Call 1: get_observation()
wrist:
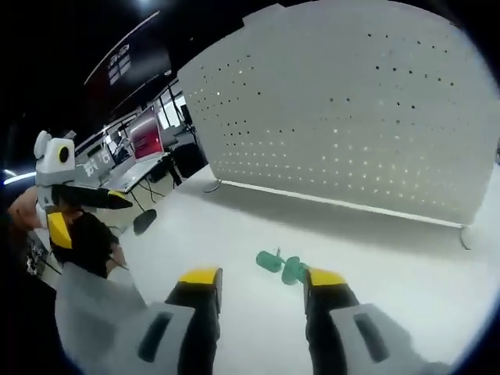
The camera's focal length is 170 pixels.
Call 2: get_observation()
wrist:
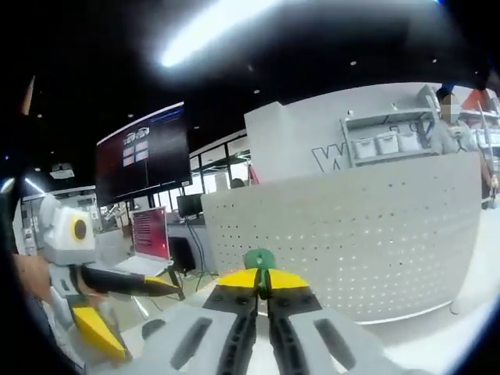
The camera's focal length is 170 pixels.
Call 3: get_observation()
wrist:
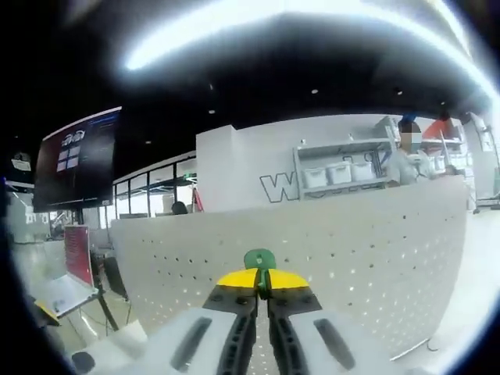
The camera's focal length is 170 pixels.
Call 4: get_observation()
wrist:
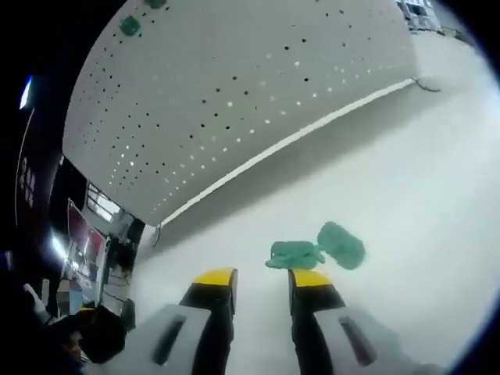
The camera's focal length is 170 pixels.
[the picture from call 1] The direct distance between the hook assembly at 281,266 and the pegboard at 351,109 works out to 261 mm.
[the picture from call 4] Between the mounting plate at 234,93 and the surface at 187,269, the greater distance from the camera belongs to the surface at 187,269.
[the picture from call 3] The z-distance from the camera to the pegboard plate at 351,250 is 158 mm.
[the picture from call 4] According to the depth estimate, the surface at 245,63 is 157 mm from the camera.
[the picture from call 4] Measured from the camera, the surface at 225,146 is 241 mm away.
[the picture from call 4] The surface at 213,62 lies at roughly 151 mm from the camera.
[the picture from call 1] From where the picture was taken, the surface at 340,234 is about 256 mm away.
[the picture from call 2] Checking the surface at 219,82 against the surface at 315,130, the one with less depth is the surface at 219,82.
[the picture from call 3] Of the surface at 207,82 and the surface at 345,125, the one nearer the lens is the surface at 207,82.
